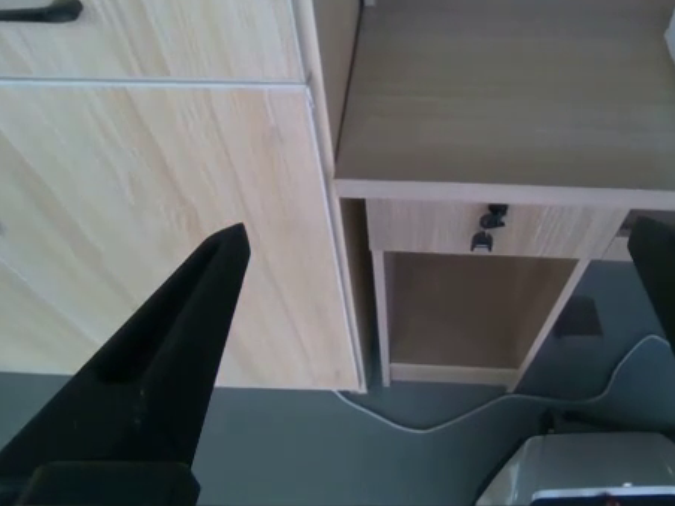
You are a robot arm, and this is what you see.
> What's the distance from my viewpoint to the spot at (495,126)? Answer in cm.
52.3
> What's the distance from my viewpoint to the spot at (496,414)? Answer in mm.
1031
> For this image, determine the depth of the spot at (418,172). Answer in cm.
49.4
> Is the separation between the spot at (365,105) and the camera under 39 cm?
Nope
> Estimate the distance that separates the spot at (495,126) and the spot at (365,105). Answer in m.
0.147
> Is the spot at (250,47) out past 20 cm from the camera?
Yep
